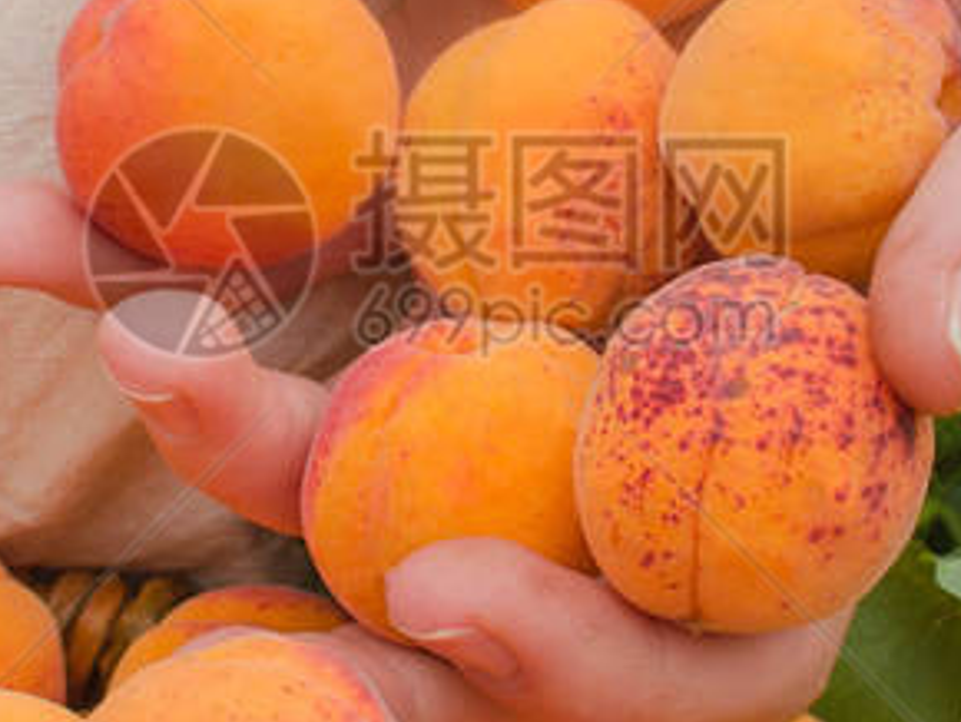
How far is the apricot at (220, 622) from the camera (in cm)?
51.9
